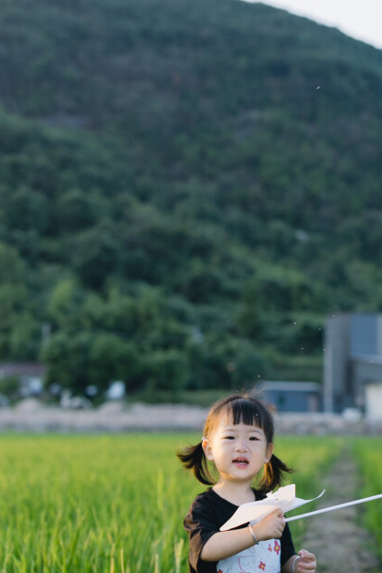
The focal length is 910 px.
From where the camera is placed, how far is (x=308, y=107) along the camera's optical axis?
200ft

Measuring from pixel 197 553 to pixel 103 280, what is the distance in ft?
219

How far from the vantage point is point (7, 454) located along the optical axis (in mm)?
10938

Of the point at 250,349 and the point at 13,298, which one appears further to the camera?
the point at 13,298

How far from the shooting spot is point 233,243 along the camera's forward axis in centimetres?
6146

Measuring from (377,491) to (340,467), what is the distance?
23.2 feet

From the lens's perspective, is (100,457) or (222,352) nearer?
(100,457)

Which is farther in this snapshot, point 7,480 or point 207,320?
point 207,320

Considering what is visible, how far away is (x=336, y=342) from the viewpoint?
27.8m

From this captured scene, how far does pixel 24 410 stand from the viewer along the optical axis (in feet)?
112

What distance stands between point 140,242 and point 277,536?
68149mm

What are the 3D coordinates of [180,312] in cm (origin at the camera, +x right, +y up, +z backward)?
(-61, -160, -5807)

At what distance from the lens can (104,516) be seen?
3885 millimetres

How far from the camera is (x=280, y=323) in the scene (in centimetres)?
4688

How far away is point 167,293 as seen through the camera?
63.0 metres

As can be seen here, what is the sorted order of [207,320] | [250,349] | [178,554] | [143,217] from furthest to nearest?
[143,217] → [207,320] → [250,349] → [178,554]

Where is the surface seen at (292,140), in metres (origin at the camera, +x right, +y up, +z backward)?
(6.68, 9.60, -58.75)

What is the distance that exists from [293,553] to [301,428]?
27534 millimetres

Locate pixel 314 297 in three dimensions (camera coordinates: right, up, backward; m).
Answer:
(6.25, -0.55, -45.30)

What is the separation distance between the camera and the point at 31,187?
79462 mm

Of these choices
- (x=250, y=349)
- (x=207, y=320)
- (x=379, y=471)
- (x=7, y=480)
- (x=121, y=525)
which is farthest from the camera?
(x=207, y=320)

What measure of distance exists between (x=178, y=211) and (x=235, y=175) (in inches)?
282

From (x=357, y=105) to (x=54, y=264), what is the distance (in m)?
27.3
